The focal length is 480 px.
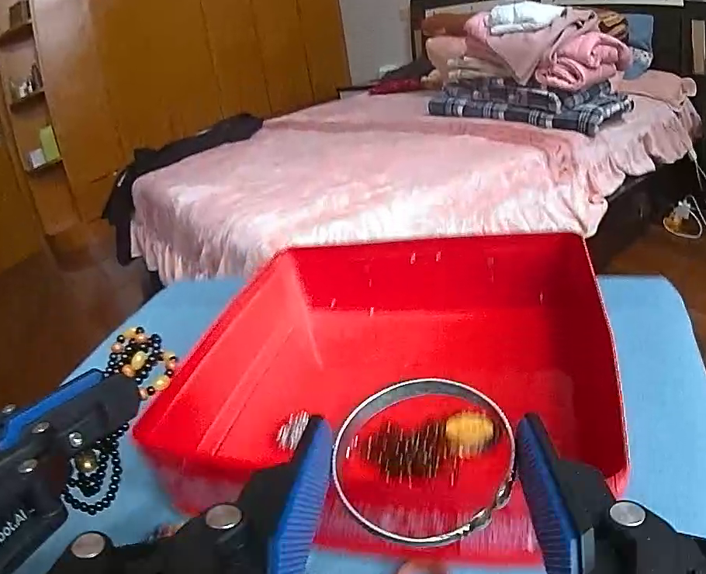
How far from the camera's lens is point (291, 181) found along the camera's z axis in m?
1.03

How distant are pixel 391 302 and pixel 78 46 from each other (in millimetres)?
3107

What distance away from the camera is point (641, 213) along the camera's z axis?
1386mm

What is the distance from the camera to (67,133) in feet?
8.37

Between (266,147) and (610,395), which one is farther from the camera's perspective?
(266,147)

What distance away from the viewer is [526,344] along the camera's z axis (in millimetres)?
331

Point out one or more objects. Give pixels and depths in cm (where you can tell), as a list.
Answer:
- blue table (673, 333): 30.2 cm
- red box (424, 317): 39.0 cm
- silver bangle (424, 461)

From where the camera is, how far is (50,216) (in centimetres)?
279.2

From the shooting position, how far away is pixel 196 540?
0.07m

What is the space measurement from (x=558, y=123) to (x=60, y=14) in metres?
2.96

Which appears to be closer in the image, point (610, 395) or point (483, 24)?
point (610, 395)

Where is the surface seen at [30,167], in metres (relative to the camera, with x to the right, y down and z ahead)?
(-2.189, -0.799, 2.591)

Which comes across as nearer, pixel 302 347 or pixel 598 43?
pixel 302 347

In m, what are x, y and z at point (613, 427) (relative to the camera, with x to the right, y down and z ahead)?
(0.112, 0.061, 0.179)

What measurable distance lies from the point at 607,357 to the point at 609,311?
159 mm

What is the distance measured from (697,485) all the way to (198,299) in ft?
1.62

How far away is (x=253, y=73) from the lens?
3190 millimetres

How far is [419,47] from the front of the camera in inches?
114.05
